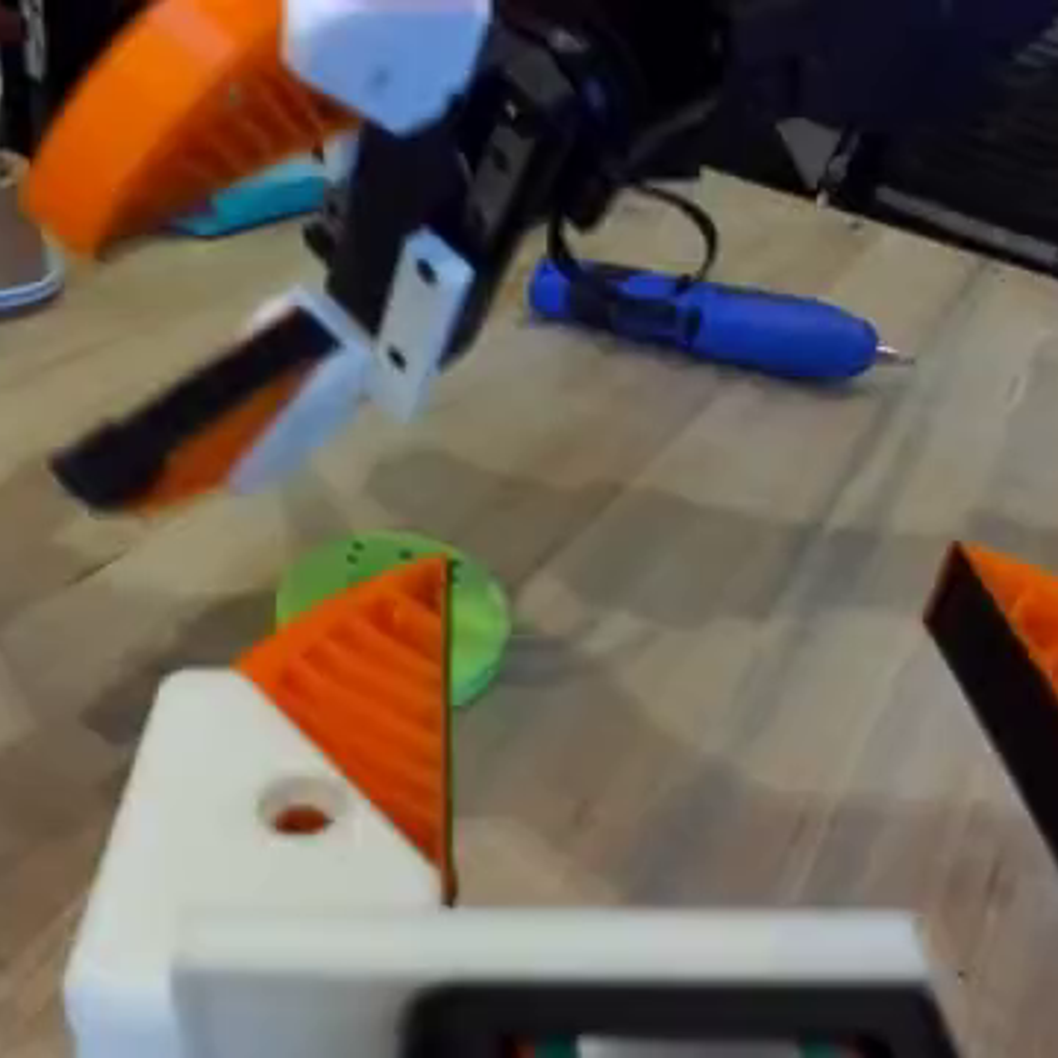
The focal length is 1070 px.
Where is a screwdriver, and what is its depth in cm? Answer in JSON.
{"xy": [706, 318], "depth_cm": 61.8}
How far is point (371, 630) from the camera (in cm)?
14.1
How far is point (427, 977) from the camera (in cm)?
8.4
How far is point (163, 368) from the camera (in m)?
0.56
